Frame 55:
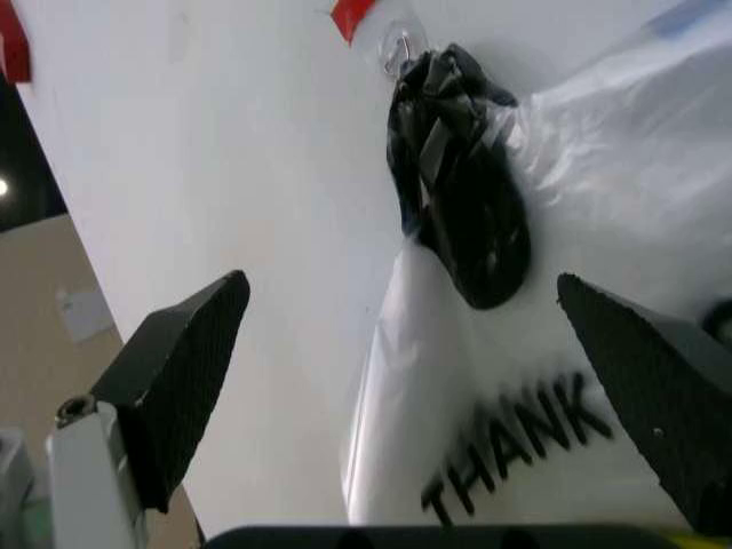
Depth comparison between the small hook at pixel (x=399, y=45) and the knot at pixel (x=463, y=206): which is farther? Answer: The small hook sits farther back.
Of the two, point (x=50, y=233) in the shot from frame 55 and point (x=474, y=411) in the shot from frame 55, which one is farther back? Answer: Looks like point (x=50, y=233) in the shot from frame 55.
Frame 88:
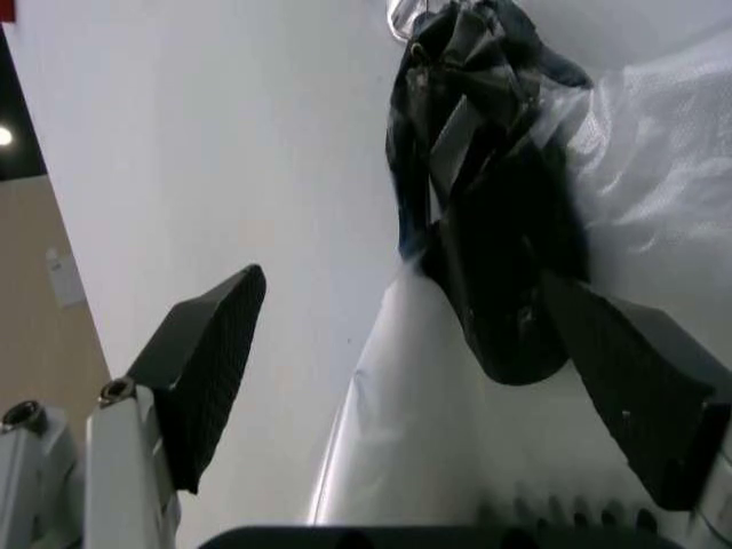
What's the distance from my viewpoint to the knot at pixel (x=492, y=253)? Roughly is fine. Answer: About 0.14 meters from the camera.
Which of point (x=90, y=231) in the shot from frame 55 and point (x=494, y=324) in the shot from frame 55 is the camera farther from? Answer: Point (x=90, y=231) in the shot from frame 55 is more distant.
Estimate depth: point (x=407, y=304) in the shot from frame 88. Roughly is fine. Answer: It's about 0.18 meters away.
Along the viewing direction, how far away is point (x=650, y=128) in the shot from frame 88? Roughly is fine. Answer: That's 0.11 meters.
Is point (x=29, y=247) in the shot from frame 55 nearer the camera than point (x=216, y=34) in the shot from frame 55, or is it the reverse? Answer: Point (x=216, y=34) in the shot from frame 55 is closer to the camera.
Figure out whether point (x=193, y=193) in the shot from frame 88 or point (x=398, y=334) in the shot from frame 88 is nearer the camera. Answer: Point (x=398, y=334) in the shot from frame 88 is closest.
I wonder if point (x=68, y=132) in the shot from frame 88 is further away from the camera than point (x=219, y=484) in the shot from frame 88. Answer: Yes.
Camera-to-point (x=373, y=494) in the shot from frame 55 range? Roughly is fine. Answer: I'd estimate 0.23 meters.
